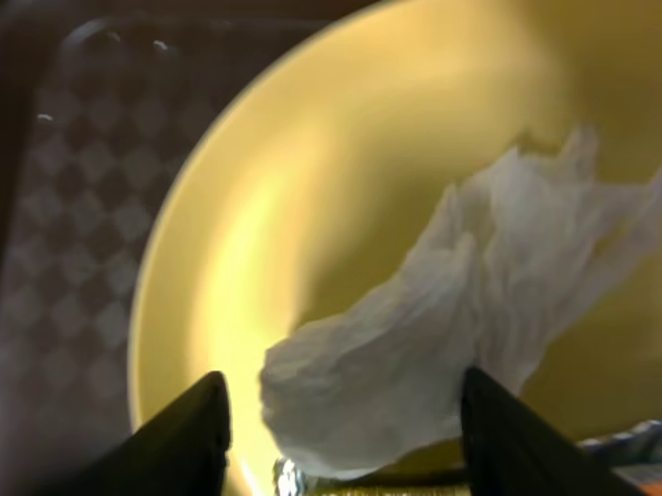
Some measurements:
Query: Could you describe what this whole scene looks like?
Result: A crumpled white tissue lies on a round yellow plate, next to a dark surface with a checkered pattern. Two dark gripper fingers reach in from the bottom edge, and the picture is rather blurry.
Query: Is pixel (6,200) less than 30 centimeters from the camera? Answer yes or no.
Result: yes
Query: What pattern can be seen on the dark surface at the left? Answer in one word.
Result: Checkered
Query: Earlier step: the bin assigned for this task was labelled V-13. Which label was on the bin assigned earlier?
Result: The assigned bin was labelled V-13.
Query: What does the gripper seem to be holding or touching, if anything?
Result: Apparently the crumpled white tissue
